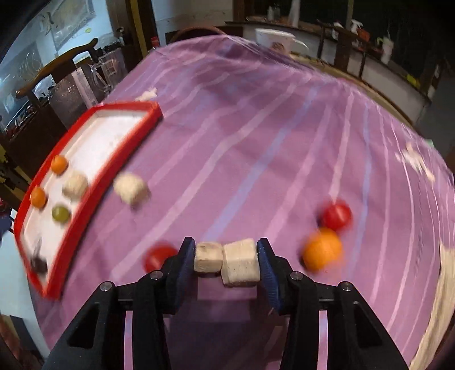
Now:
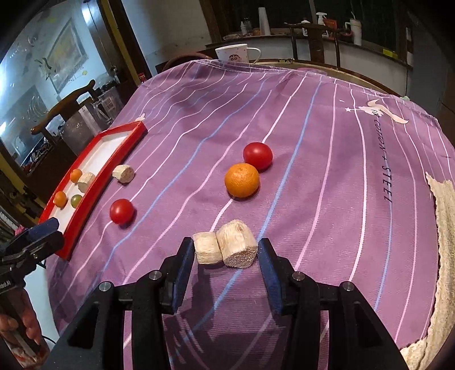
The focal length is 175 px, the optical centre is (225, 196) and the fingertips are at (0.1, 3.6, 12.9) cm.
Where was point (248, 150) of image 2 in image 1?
[333, 213]
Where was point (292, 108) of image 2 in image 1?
[352, 140]
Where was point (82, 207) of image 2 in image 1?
[74, 233]
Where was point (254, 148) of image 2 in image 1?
[338, 210]
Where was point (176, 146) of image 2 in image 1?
[215, 158]
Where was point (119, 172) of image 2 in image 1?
[127, 189]
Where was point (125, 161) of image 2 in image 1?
[132, 162]
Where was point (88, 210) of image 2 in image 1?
[80, 235]
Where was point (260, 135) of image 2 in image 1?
[328, 174]
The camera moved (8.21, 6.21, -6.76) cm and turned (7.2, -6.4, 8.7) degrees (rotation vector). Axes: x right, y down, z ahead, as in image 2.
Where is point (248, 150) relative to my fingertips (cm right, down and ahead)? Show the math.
In image 1: (333, 213)
Lens distortion: too large to triangulate
Depth by eye: about 18.3 cm
Right of the camera: about 2.6 cm
Down from the camera: about -4.9 cm
Offset = (right, down, depth) - fingertips = (2.6, -4.9, 18.3) - (0.1, 3.6, 12.9) = (2.5, -8.5, 5.4) cm
Would the fingertips close on that exact spot? no
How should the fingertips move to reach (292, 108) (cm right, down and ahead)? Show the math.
In image 1: (352, 140)
Lens distortion: too large to triangulate
Depth by eye: about 25.8 cm
Right of the camera: about 11.6 cm
Down from the camera: about -15.0 cm
Offset = (right, down, depth) - fingertips = (11.6, -15.0, 25.8) - (0.1, 3.6, 12.9) = (11.5, -18.6, 12.9) cm
Would the fingertips close on that exact spot? no
